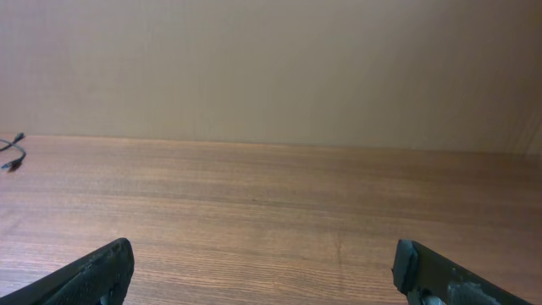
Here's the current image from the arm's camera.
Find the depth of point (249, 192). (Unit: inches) 17.9 inches
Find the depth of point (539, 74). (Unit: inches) 20.3 inches
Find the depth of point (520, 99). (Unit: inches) 21.2 inches
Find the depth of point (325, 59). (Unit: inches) 21.4 inches
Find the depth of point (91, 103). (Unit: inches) 24.9 inches
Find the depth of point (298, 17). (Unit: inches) 20.3 inches
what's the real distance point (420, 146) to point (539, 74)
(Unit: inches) 9.4 inches
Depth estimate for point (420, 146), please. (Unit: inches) 23.8 inches
